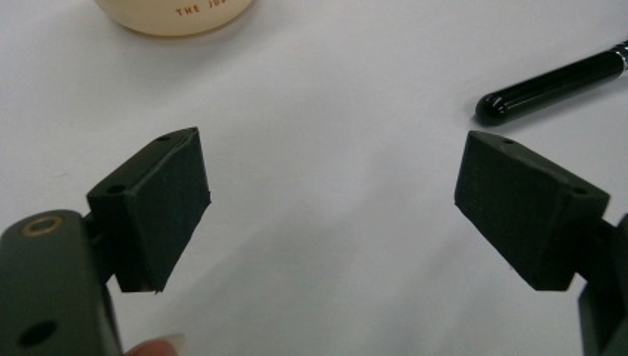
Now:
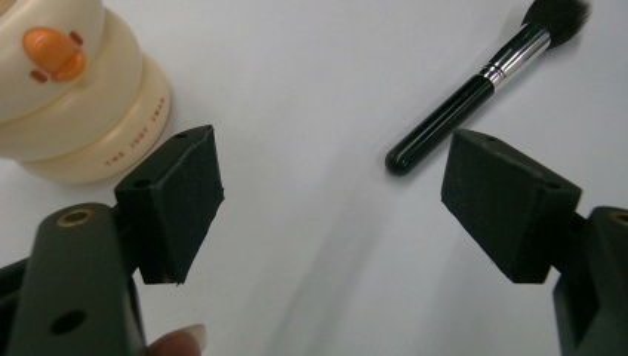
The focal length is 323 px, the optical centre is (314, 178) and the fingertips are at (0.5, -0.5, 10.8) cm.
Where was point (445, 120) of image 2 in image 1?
[550, 91]
